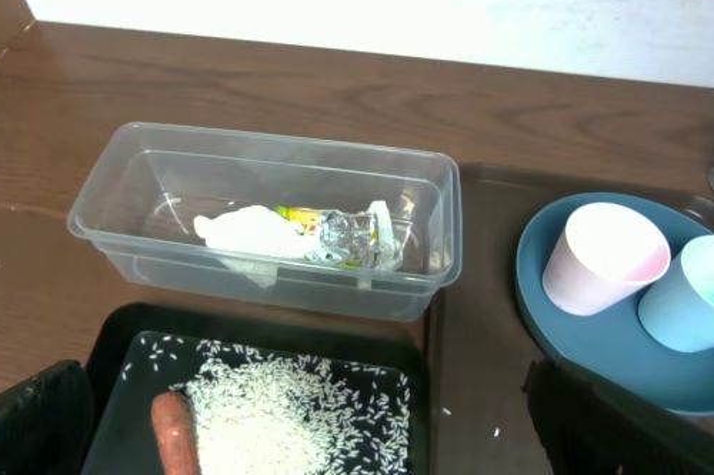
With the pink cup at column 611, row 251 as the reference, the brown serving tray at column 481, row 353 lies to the left in the picture.
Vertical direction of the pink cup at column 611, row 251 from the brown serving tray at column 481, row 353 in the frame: up
